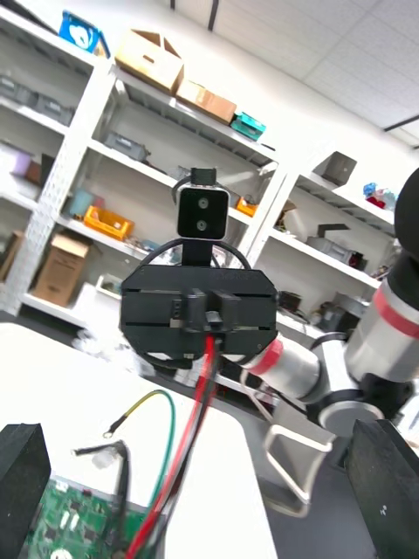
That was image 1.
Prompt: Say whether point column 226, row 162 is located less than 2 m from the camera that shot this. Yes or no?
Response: no

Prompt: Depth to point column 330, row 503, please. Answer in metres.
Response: 1.99

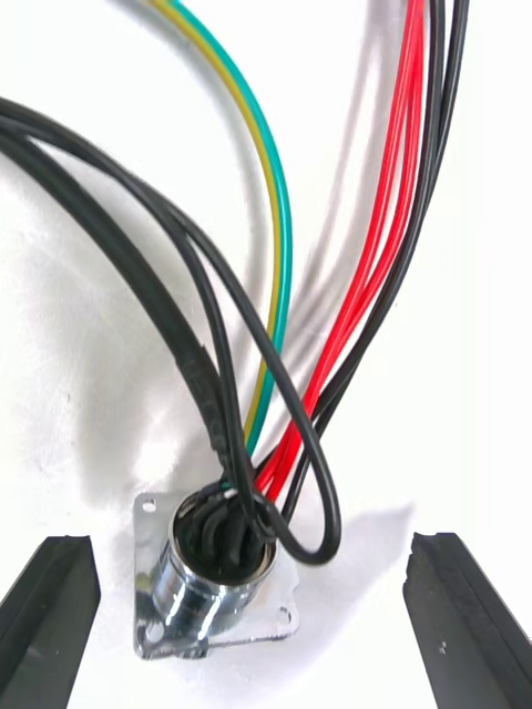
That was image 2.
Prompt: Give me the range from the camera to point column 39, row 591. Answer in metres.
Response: 0.09

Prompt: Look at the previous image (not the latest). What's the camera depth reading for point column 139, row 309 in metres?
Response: 0.25

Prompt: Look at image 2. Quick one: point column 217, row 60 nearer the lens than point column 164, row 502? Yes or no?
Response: yes

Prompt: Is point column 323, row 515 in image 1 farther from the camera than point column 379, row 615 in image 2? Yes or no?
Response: yes

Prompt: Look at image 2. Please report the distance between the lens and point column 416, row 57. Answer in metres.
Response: 0.08

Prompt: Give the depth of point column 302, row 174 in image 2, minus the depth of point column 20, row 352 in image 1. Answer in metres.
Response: -0.72

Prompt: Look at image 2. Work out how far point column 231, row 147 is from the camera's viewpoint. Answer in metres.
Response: 0.09

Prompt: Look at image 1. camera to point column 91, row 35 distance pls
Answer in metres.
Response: 2.04

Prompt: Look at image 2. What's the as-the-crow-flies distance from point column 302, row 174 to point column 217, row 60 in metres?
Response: 0.03

